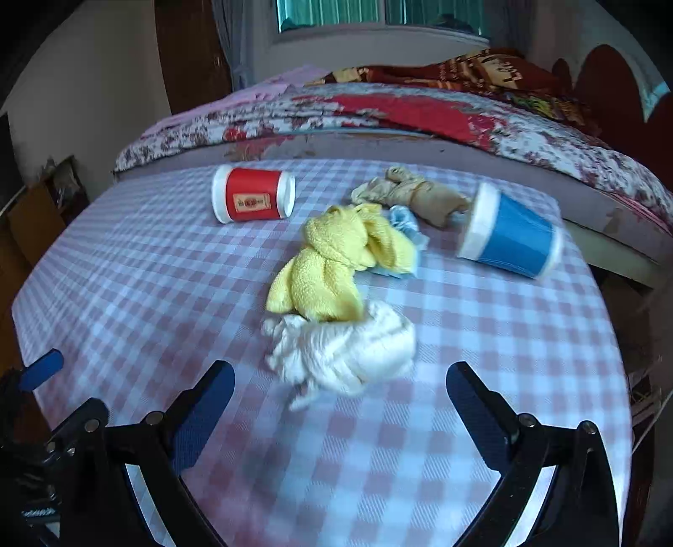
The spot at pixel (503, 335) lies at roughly 15.6 cm from the camera.
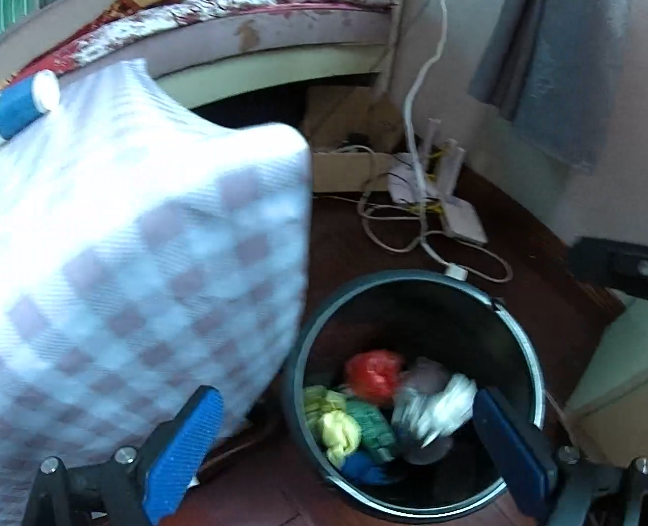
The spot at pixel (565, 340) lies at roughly 51.9 cm from the camera.
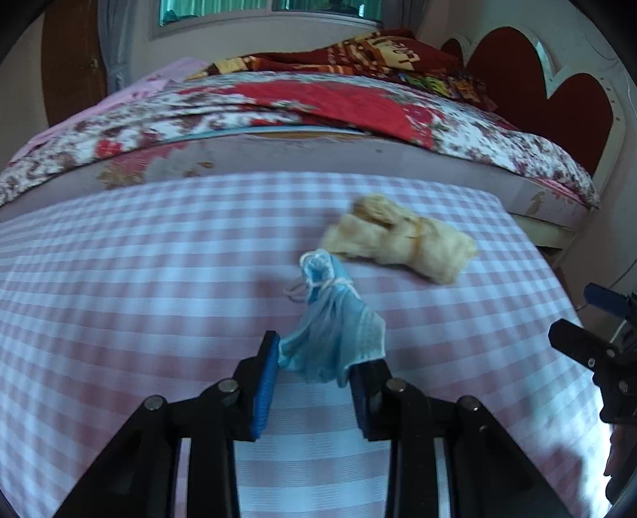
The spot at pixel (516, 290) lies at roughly 17.9 cm from the camera.
